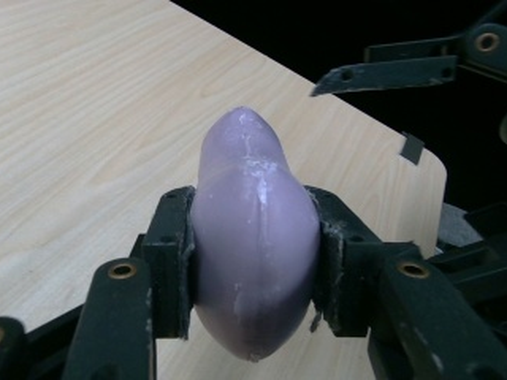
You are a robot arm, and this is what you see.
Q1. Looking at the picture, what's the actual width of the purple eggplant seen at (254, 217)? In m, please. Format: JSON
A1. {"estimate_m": 0.029}

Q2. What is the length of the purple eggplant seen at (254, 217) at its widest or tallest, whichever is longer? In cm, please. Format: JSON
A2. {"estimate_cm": 7.4}

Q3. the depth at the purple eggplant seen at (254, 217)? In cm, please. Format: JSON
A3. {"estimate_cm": 7.4}

